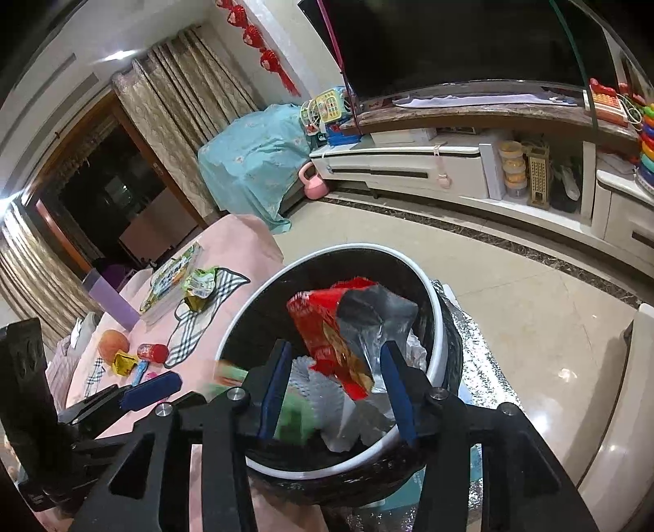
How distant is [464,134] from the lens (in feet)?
2.295

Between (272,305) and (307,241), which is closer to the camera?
(272,305)

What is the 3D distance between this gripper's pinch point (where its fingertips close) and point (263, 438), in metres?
0.069

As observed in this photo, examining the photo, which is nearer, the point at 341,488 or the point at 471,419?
the point at 471,419

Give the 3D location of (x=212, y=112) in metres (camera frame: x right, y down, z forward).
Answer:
(-1.061, -1.497, 1.680)

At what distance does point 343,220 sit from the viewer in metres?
1.261

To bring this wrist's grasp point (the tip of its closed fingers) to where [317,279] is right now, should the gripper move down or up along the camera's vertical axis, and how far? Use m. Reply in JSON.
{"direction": "up", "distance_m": 0.038}

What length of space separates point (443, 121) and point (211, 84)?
2.064m

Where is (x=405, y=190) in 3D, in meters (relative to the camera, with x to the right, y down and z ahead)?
(0.319, -0.391, 1.010)

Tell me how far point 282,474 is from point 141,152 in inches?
98.01

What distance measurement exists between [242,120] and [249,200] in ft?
2.712

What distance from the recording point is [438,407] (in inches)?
2.83

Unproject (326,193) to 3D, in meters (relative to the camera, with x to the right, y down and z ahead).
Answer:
(-0.031, -0.560, 1.547)

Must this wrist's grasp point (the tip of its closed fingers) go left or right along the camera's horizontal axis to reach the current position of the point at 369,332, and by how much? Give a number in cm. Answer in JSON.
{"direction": "right", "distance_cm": 2.0}

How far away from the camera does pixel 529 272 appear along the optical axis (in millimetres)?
579

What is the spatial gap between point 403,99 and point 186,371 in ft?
3.715

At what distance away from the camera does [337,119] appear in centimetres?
111.7

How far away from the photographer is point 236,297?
1.024 feet

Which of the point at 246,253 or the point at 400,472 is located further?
the point at 246,253

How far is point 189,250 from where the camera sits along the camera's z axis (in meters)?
0.512

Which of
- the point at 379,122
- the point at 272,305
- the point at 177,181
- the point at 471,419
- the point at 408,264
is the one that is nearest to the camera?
the point at 471,419

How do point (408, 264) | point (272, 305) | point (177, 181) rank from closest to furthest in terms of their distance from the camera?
point (408, 264)
point (272, 305)
point (177, 181)

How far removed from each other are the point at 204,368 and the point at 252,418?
0.698 ft

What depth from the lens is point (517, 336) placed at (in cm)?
49.7

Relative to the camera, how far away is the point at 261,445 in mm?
66

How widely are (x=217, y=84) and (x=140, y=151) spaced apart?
90.6cm

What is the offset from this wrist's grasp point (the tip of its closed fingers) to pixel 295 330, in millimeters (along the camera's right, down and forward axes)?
(-39, 15, 129)
